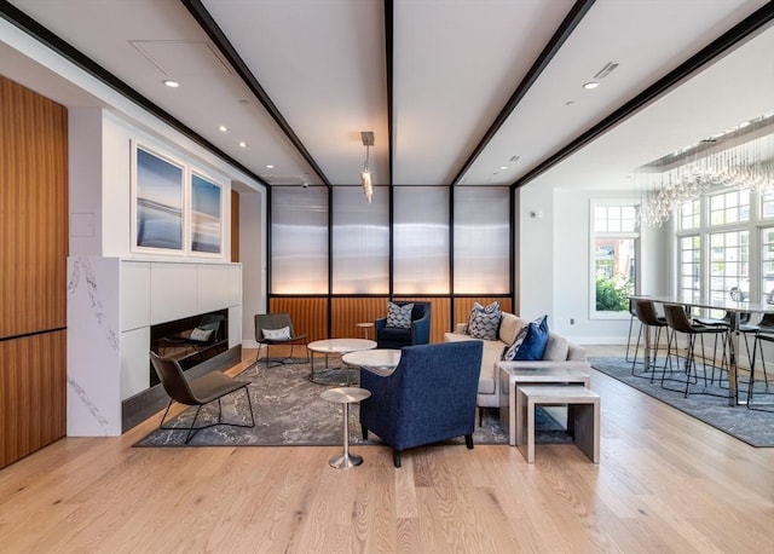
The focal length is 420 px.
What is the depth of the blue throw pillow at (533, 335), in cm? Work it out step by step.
Edge pixels: (546, 315), (526, 360)
True size ≈ 43.0 cm
Size in pixels = √((546 - 526)² + (360 - 315)²) = 49 px
Depth = focal length · true size / size in pixels = 420 · 43.0 / 49 = 368.6 cm
